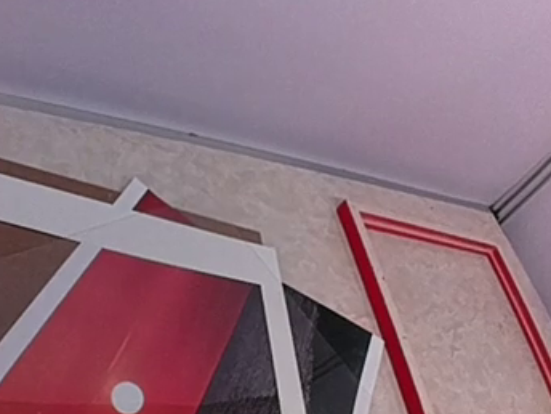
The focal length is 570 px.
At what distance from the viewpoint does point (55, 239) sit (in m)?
0.433

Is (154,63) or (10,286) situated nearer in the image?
(10,286)

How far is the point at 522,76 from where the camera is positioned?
762 mm

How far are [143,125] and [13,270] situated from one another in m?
0.261

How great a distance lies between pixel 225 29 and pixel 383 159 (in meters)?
0.346

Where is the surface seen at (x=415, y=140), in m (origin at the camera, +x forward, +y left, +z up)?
(0.799, -0.203, 0.095)

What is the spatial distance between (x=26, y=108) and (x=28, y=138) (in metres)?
0.046

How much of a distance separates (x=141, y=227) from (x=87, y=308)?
10.9 centimetres

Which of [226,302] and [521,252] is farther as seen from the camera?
[521,252]

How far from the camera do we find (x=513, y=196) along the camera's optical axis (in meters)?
1.015

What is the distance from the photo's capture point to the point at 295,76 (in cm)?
63.8

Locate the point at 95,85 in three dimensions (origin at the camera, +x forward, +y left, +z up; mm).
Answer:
(561, 187, 127)

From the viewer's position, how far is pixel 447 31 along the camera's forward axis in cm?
65.3

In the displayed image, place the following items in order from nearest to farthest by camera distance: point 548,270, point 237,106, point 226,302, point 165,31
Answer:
point 226,302 < point 165,31 < point 237,106 < point 548,270

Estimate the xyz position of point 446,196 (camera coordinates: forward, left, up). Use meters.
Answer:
(0.945, -0.293, 0.017)

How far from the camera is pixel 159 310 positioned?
44.7 centimetres

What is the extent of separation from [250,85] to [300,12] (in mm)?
105

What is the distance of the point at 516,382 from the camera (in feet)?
2.230

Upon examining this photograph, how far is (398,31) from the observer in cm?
63.0

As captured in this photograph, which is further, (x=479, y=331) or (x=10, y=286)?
(x=479, y=331)

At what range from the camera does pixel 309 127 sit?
71.3 cm

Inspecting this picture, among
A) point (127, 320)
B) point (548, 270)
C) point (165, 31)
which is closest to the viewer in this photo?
point (127, 320)

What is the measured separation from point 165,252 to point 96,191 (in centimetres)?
8.4
